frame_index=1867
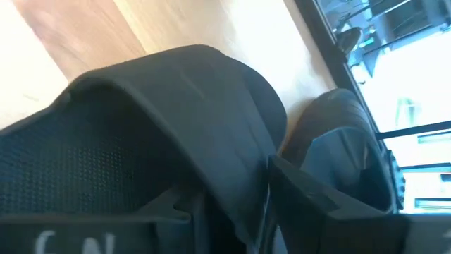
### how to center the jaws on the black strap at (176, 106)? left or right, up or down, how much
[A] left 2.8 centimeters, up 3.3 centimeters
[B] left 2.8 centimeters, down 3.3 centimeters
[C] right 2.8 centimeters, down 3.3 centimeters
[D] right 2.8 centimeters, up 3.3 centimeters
[A] left 2.8 centimeters, up 3.3 centimeters

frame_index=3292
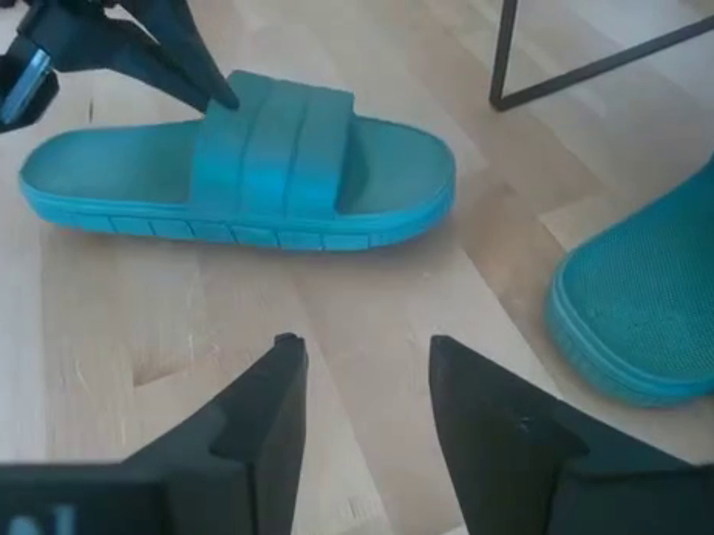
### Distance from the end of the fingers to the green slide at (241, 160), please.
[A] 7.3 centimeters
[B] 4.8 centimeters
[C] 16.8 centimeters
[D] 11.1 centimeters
[C] 16.8 centimeters

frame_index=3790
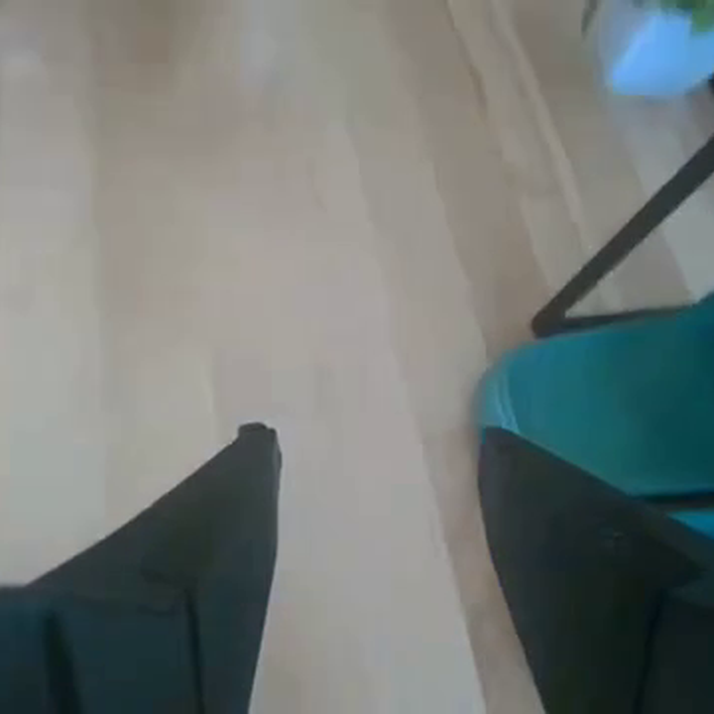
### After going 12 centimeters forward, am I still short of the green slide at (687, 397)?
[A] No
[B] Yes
[B] Yes

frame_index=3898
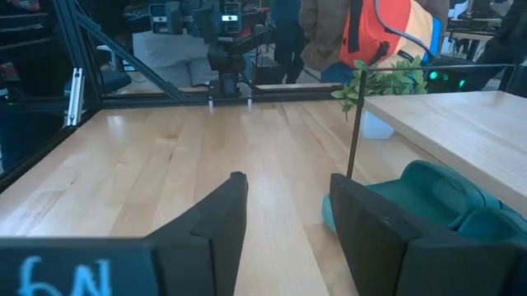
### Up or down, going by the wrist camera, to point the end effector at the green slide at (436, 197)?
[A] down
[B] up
[A] down

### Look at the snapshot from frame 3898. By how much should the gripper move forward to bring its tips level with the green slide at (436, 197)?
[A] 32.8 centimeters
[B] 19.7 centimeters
[B] 19.7 centimeters

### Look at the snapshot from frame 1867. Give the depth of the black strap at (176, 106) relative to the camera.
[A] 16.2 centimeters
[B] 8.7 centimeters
[B] 8.7 centimeters

